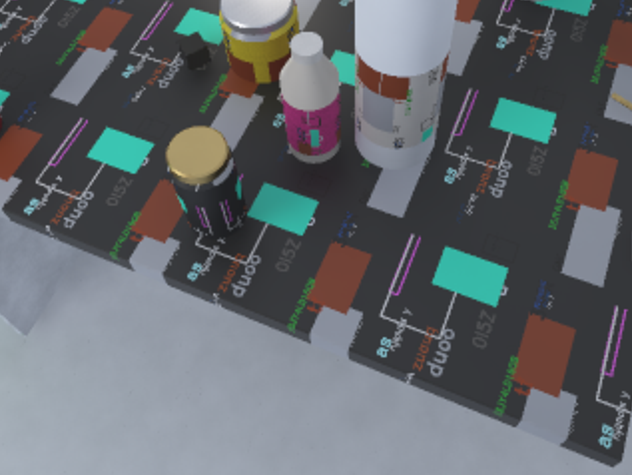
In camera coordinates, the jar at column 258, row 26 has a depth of 0.749 m.
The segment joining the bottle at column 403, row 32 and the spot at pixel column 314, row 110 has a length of 0.142 m.
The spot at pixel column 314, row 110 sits 0.696 m from the camera.
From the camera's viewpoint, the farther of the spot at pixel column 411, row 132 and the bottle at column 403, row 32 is the spot at pixel column 411, row 132.
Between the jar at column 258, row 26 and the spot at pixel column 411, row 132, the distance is 0.200 m.
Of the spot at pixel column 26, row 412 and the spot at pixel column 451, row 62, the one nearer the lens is the spot at pixel column 451, row 62.
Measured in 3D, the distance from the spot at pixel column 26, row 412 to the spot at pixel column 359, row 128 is 0.961 m.
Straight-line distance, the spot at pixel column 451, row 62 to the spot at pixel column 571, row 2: 0.179 m.
